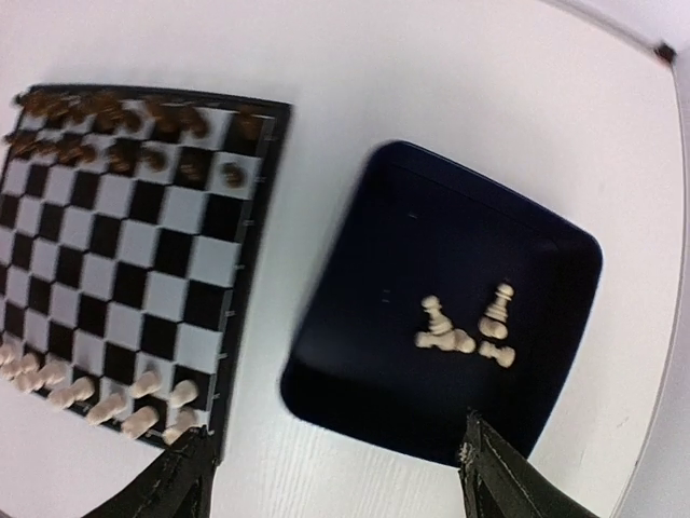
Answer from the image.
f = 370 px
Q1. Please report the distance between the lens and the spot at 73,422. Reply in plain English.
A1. 10.2 inches, roughly.

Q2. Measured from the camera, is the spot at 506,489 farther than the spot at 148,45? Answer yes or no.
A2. no

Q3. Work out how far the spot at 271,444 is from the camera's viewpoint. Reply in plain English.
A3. Estimated at 10.4 inches.

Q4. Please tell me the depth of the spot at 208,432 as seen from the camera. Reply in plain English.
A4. 9.8 inches from the camera.

